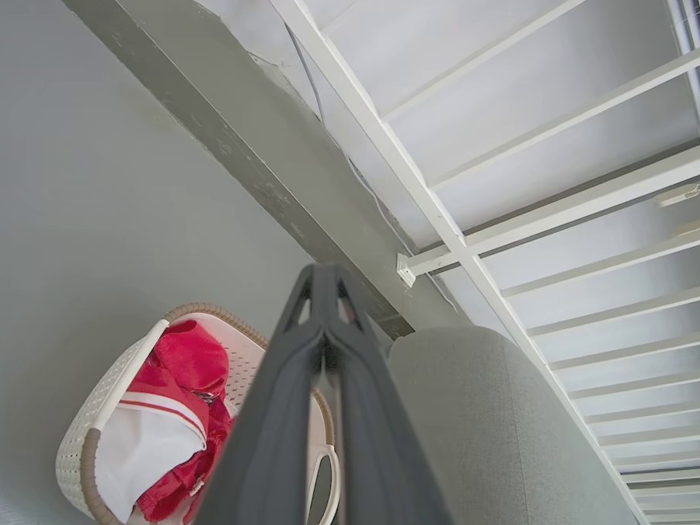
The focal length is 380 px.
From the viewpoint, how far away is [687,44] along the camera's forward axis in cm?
68.3

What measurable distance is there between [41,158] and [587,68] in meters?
1.067

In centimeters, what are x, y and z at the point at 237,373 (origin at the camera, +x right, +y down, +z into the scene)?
(-15.3, 15.1, 50.6)

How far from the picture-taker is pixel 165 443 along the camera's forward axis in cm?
36.9

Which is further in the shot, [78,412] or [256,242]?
[256,242]

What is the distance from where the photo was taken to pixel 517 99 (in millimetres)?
943

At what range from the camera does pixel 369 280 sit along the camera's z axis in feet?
2.905

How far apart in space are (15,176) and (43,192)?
34 millimetres

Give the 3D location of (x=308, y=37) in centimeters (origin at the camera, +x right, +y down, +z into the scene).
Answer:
(-7.4, -40.4, 66.2)

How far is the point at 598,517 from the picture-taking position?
0.612m

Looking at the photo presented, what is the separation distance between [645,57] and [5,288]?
1.209m

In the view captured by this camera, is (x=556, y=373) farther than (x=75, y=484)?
Yes

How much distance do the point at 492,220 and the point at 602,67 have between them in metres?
0.465

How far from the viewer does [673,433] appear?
129.6 cm

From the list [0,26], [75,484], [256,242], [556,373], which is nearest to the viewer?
[75,484]

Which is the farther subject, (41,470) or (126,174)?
(126,174)

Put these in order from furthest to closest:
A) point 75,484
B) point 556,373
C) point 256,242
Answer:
1. point 556,373
2. point 256,242
3. point 75,484

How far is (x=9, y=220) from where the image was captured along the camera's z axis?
0.388m

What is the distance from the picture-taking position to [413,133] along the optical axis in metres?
1.032

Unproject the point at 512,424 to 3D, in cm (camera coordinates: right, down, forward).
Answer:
(23.4, 23.4, 57.5)

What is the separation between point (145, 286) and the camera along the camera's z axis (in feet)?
1.650

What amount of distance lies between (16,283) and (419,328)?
0.857 m

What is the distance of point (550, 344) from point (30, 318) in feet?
4.453
